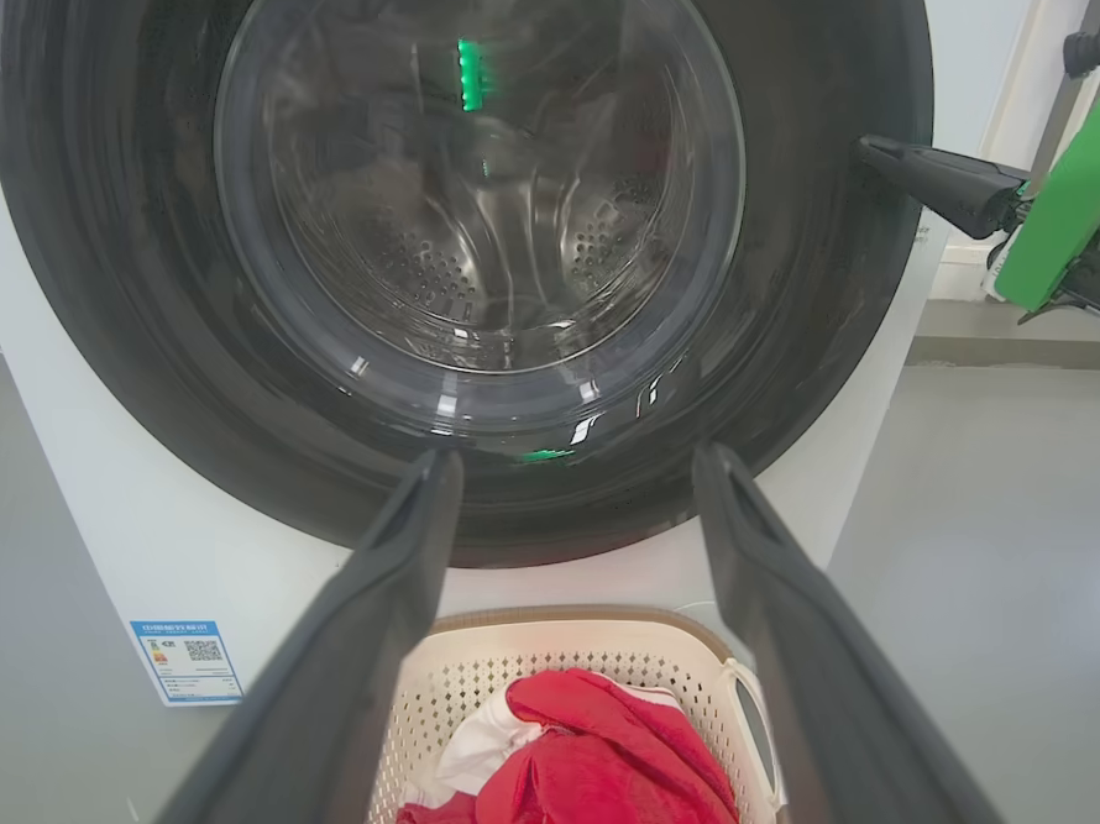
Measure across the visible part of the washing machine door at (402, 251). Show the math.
Physical size ≈ 48.7 cm
Edge pixels: (25, 251), (910, 251)
Size in the image = 910 − 25 = 885 px
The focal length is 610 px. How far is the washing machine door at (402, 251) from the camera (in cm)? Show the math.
Depth = focal length × physical size / size in the image = 610 × 48.7 / 885 = 33.6 cm
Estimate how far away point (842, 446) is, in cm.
47.4
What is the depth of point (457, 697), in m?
0.527
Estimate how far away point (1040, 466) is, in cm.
104.2
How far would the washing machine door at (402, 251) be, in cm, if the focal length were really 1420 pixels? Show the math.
Depth = focal length × physical size / size in the image = 1420 × 48.7 / 885 = 78.1 cm
